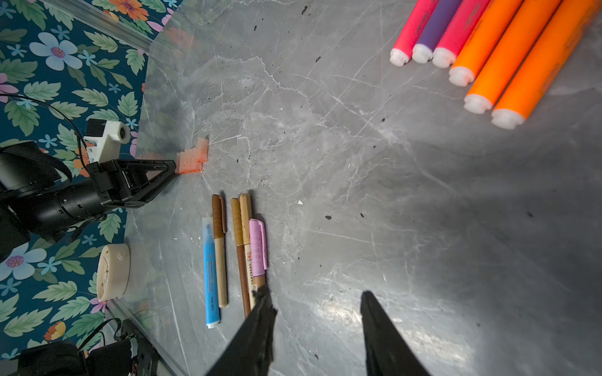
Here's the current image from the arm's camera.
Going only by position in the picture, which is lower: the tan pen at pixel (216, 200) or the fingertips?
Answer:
the fingertips
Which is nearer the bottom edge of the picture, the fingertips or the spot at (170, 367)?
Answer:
the spot at (170, 367)
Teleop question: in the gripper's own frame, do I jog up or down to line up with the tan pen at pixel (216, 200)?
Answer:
down
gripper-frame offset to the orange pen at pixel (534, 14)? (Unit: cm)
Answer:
11.9 to the right, 11.3 up and 7.8 forward
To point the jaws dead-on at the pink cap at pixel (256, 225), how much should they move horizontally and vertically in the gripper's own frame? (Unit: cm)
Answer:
6.3 to the left and 5.8 down
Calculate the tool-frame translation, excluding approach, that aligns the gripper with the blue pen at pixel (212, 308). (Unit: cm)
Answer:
12.7 to the left and 16.6 down
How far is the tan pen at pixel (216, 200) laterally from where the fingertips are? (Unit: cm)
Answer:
13.4 to the left
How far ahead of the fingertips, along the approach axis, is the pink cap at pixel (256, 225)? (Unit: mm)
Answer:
131
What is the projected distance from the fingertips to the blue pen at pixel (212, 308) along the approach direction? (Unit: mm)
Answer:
110
